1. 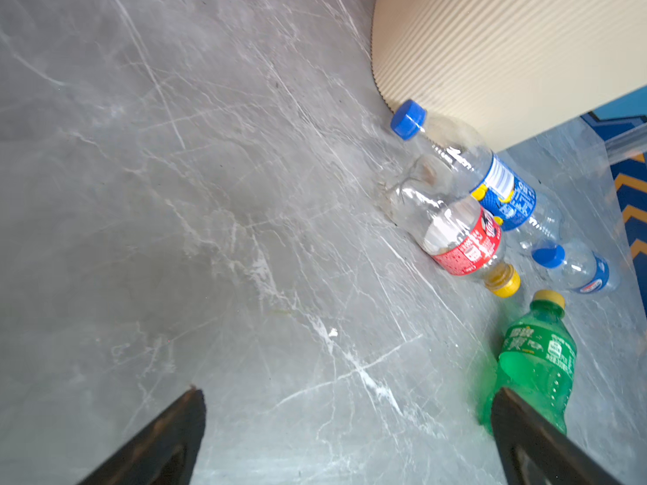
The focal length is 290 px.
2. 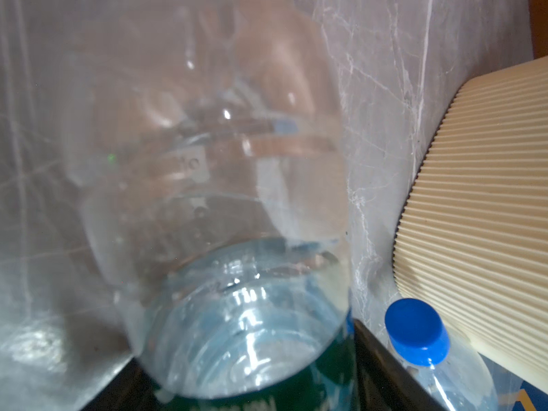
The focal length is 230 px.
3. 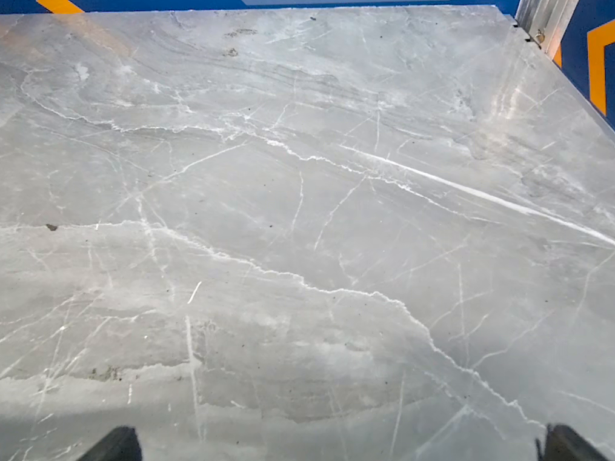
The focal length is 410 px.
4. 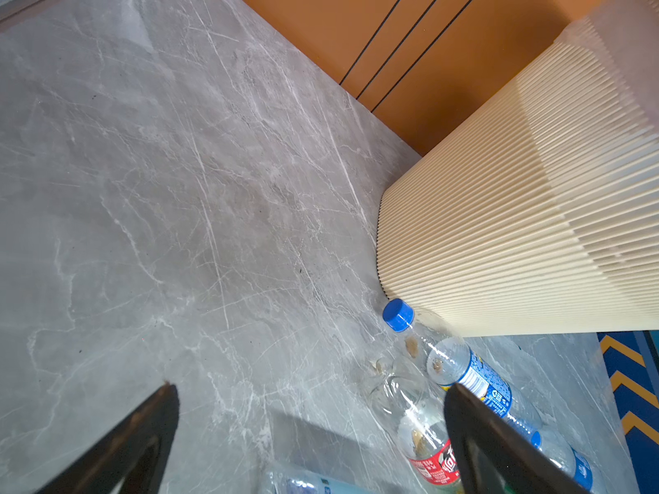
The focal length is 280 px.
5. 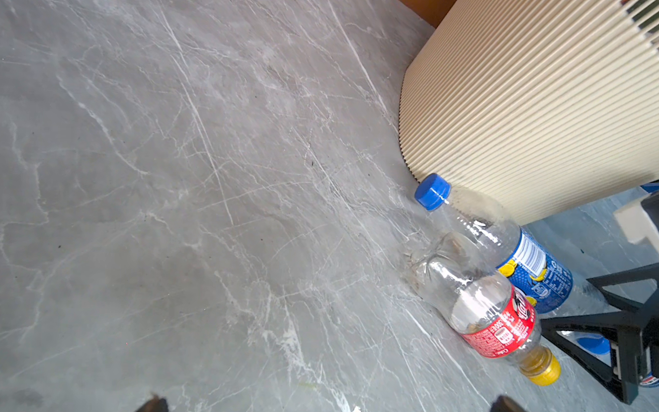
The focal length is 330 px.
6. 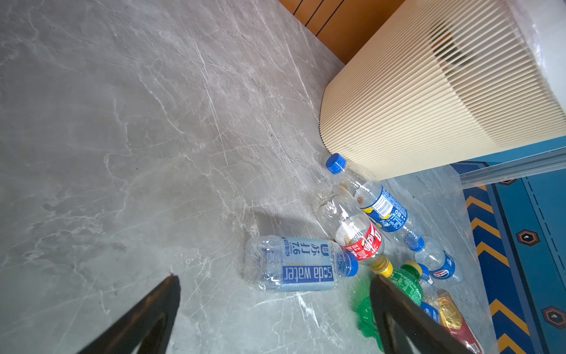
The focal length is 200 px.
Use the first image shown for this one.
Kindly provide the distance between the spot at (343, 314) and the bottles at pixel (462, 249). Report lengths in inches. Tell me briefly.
Roughly 4.4 inches in a straight line.
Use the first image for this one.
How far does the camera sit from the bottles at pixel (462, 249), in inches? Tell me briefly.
9.4 inches or so.
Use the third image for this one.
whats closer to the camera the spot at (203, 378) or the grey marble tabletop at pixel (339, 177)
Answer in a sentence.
The spot at (203, 378) sits closer.
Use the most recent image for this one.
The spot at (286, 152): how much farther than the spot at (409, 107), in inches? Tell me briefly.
Roughly 2.8 inches.
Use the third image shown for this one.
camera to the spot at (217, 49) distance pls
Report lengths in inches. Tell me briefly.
About 13.5 inches.
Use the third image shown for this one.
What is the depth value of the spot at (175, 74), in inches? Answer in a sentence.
It's 12.6 inches away.
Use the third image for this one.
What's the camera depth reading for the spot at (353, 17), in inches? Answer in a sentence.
The camera is 15.1 inches from the spot at (353, 17).
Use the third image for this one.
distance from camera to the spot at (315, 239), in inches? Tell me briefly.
Approximately 8.7 inches.
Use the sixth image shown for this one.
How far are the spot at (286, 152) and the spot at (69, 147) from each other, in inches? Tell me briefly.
Roughly 10.2 inches in a straight line.
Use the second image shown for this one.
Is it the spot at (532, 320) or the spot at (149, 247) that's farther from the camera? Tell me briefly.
The spot at (532, 320), by depth.
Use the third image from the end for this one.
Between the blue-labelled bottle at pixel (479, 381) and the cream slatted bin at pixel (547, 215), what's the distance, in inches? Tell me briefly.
Roughly 7.5 inches in a straight line.
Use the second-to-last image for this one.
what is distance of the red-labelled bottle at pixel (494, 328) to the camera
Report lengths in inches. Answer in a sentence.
The red-labelled bottle at pixel (494, 328) sits about 10.3 inches away.
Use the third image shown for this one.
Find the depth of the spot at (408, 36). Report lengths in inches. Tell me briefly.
Somewhere near 14.2 inches.
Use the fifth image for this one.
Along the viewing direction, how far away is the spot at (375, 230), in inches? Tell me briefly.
About 12.2 inches.
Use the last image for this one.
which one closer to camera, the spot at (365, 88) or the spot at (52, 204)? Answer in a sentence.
The spot at (52, 204) is closest.
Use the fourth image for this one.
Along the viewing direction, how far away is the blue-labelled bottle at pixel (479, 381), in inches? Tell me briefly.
12.6 inches.
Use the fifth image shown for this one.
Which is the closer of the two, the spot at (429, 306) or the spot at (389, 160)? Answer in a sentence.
That would be the spot at (429, 306).
